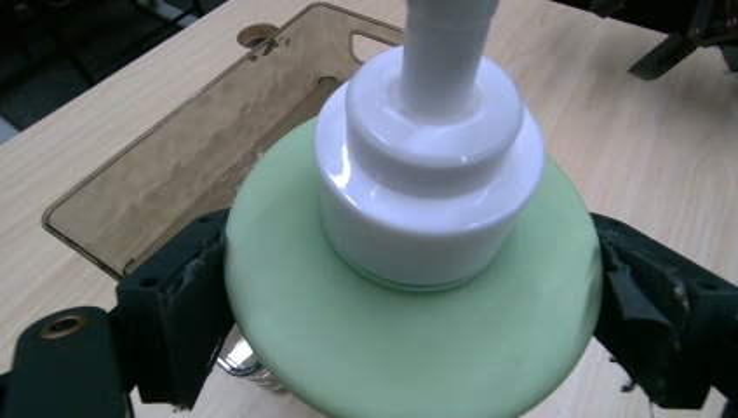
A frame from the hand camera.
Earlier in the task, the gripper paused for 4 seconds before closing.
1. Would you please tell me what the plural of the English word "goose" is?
The plural of "goose" is "geese".
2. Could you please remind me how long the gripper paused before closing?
4 seconds
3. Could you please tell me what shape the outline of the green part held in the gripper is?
Rounded, roughly circular
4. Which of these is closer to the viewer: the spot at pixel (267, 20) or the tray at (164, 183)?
the tray at (164, 183)
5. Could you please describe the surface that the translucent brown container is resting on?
It is resting on a light tabletop with a wood-grain pattern.
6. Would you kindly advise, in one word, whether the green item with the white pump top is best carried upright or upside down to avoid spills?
Upright
